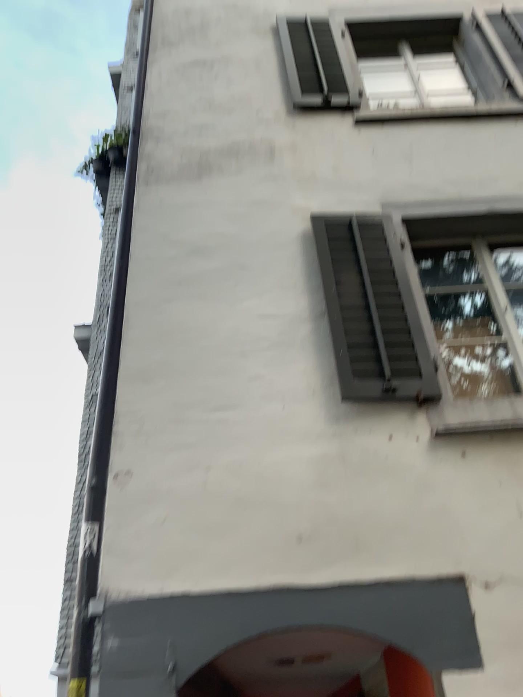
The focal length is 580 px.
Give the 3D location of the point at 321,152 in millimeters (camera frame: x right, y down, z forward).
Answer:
(428, -1415, 4238)

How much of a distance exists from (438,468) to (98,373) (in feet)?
6.50

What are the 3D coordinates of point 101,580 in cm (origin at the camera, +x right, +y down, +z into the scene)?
(-76, 109, 272)

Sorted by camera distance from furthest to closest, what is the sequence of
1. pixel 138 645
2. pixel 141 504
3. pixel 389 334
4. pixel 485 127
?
pixel 485 127 → pixel 389 334 → pixel 141 504 → pixel 138 645

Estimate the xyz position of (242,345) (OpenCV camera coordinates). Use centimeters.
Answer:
(-12, -1, 336)

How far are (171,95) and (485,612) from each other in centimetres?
420

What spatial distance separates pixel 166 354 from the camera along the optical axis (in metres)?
3.35

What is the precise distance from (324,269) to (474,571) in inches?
73.9

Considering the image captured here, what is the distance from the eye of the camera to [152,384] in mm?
3252

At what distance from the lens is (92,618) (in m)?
2.67

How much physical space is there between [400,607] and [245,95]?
3.87m

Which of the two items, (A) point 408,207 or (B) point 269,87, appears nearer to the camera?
(A) point 408,207

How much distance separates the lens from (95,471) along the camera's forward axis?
3.04 meters

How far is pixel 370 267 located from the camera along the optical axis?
356 cm

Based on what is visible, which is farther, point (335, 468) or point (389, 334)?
point (389, 334)

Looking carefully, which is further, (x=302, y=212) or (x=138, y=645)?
(x=302, y=212)

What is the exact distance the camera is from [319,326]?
3414mm

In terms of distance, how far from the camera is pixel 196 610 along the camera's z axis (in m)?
2.61

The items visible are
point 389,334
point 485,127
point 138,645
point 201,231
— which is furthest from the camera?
point 485,127

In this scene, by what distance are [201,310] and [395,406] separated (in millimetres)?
1263

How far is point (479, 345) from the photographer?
3613 mm

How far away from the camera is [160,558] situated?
8.97 ft

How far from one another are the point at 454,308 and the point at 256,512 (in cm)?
275
